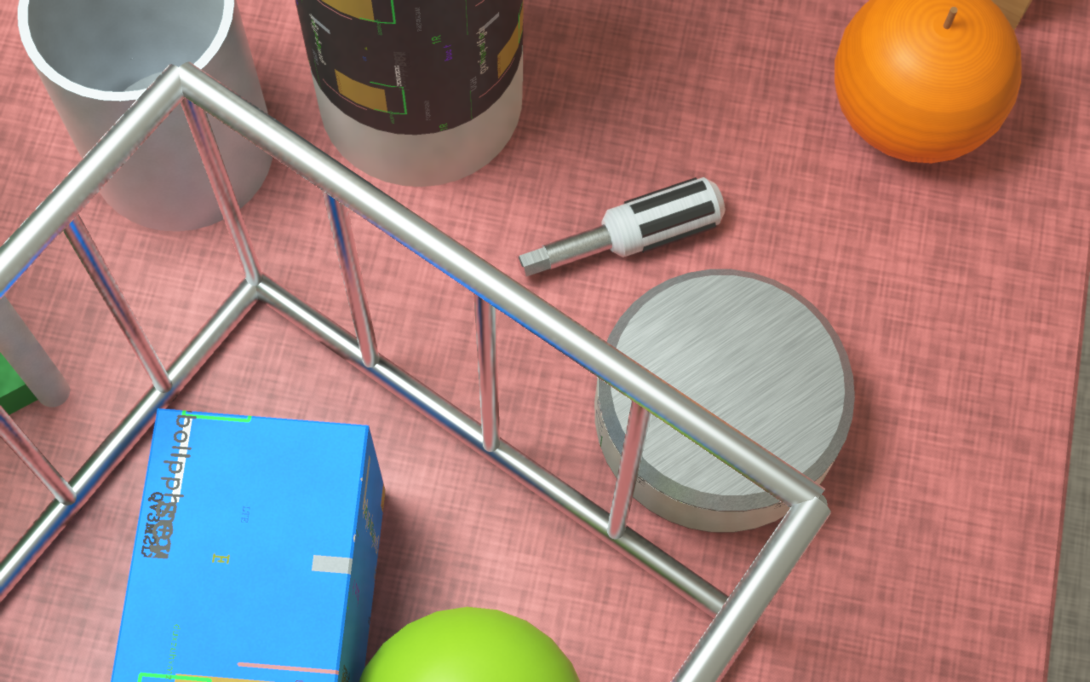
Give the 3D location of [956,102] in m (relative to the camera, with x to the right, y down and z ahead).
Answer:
(0.140, -0.081, 0.578)

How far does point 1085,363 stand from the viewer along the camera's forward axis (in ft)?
4.620

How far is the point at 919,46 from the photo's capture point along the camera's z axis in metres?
0.577

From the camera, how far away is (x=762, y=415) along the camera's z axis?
55.3 cm

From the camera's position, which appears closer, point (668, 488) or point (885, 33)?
point (668, 488)

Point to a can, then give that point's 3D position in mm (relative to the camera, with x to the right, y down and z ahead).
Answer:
(741, 378), at (65, 12, 558)

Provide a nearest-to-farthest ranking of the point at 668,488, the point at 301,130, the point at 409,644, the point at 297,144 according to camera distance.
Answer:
the point at 297,144, the point at 409,644, the point at 668,488, the point at 301,130

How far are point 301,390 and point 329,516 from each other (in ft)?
0.322

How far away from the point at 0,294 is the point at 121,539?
0.499 ft

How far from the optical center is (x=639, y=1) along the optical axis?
25.60 inches

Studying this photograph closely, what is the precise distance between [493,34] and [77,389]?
191 millimetres

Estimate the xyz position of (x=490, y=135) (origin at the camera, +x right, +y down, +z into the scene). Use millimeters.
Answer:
(-20, -73, 606)

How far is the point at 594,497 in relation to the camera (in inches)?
22.78

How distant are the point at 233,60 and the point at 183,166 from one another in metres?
0.045

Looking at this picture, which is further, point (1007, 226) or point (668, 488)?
point (1007, 226)

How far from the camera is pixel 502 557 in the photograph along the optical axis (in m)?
0.571

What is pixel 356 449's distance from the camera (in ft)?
1.670

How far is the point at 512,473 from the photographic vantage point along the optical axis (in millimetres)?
573
